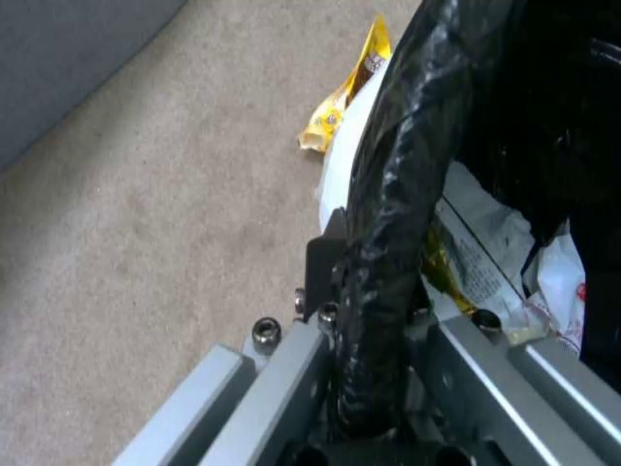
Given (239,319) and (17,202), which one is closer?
(239,319)

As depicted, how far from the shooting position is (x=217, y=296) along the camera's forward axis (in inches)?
16.69

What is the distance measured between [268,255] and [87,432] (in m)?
0.280

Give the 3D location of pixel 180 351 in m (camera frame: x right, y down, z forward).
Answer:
(-0.168, 0.113, 0.409)

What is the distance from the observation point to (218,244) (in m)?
0.445

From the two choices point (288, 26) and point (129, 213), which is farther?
point (288, 26)

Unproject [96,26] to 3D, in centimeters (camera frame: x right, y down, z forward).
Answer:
(-33.8, -24.8, 49.3)

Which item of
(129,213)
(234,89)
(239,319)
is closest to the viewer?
(239,319)

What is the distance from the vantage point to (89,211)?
483 mm

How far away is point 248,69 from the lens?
1.735 feet

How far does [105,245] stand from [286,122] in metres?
0.304

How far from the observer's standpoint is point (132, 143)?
0.511m

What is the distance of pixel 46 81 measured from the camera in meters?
0.484

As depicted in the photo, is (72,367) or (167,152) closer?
(72,367)

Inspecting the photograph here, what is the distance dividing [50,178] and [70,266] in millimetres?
133

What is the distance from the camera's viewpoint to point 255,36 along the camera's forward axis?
1.800ft

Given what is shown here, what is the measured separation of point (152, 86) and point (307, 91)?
10.68 inches

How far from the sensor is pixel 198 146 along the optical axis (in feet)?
1.626

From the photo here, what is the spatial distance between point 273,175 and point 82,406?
340mm

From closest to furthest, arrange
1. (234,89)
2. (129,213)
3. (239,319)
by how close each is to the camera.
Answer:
(239,319) < (129,213) < (234,89)

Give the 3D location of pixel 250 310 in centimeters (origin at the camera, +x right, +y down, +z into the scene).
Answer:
(-7.8, 7.4, 41.3)

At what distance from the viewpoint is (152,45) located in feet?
1.863

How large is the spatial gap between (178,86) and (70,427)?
0.406 meters
